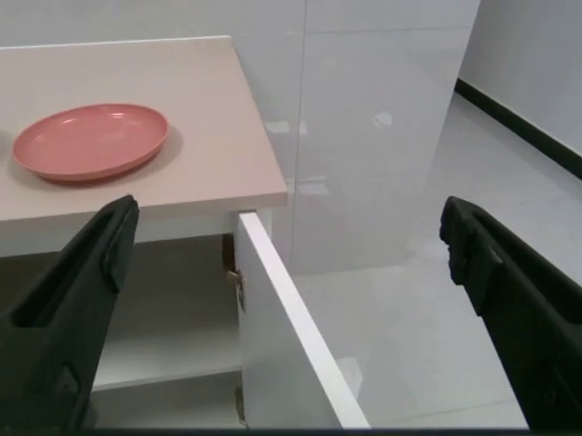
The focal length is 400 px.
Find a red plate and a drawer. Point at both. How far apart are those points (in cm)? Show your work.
Red plate: at (92, 141), depth ≈ 46.2 cm
Drawer: at (216, 353), depth ≈ 63.2 cm
Gap in the image plane ≈ 33.1 cm
Depth gap = 63.2 − 46.2 = 17.0 cm
Total distance = √(gap in the image plane² + depth gap²) = √(33.1² + 17.0²) = 37.2 cm
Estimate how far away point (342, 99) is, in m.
0.964
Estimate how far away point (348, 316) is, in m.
1.120
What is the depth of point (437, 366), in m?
1.012
